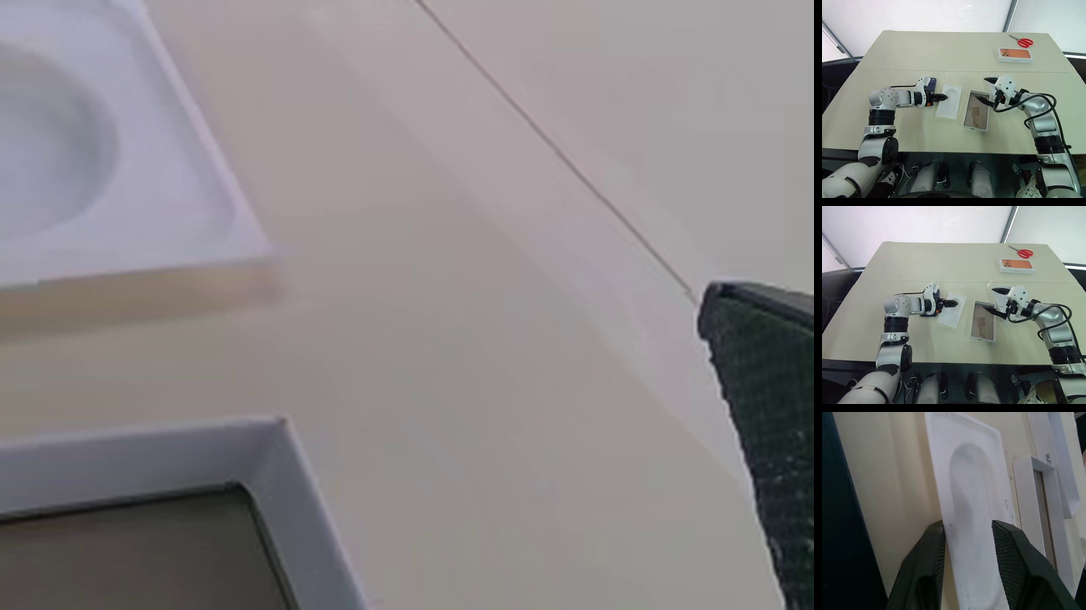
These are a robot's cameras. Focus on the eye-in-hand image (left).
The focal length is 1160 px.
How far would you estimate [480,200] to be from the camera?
287 millimetres

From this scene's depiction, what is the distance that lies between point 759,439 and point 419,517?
120 mm

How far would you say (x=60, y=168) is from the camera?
0.230 meters

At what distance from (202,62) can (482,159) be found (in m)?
0.076

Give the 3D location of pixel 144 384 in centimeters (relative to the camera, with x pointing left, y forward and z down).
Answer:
(4.8, 20.5, 1.4)

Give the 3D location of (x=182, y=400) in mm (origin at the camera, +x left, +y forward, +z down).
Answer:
(41, 207, 17)

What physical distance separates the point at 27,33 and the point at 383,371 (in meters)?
0.115

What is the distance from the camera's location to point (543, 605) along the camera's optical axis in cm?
21.3

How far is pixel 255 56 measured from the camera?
0.288 meters

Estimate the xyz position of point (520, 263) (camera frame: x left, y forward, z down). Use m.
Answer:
(-0.025, 0.276, -0.010)

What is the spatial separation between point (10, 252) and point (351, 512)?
80 millimetres

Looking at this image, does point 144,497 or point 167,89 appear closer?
point 144,497

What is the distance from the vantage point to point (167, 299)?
0.220 m

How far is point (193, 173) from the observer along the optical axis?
0.809 feet

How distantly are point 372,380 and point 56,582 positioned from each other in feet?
0.260

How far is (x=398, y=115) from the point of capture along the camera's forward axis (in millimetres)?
297

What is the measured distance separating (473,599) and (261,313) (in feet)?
0.220

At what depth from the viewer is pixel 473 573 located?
8.31 inches

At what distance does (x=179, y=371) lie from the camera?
0.211 m
